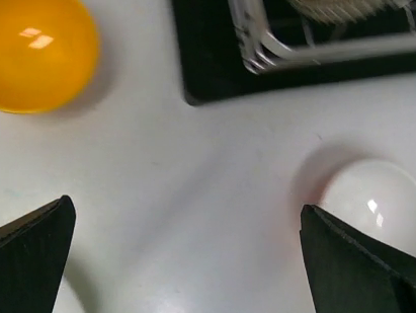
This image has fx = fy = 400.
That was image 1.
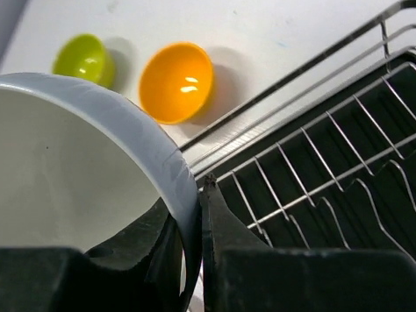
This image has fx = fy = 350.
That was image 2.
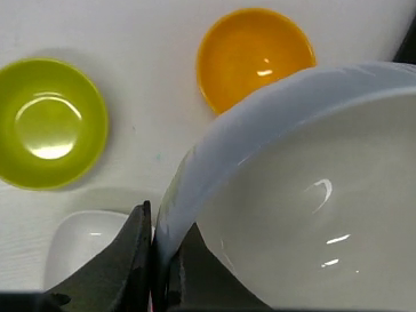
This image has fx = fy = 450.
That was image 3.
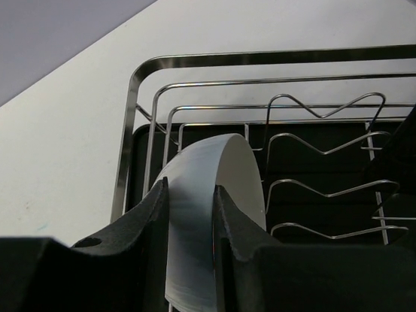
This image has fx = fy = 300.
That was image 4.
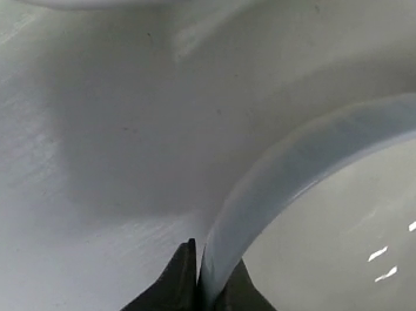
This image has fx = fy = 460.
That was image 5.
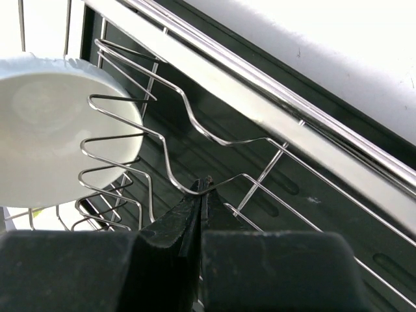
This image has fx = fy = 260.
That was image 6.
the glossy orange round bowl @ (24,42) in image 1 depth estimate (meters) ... 0.34
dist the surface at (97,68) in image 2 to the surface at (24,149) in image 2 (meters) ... 0.46
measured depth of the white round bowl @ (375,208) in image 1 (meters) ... 0.41
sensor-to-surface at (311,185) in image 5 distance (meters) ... 0.10
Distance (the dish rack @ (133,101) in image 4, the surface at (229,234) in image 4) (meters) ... 0.16
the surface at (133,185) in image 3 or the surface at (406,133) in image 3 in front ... surface at (406,133) in image 3
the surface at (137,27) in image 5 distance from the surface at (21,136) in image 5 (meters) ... 0.05
